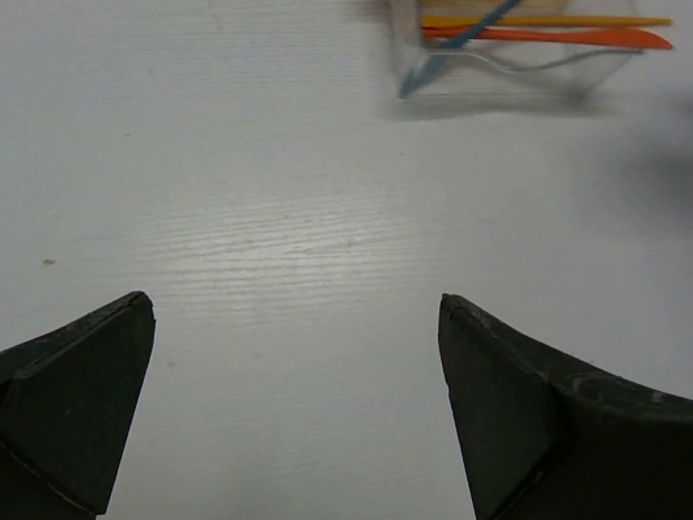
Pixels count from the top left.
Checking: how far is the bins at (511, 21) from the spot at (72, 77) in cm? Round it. Around 32 cm.
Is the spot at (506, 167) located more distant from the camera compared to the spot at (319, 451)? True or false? True.
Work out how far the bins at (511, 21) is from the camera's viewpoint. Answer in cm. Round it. Around 37 cm.
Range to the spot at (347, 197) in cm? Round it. Around 36 cm.
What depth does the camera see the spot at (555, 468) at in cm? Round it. Around 8 cm.
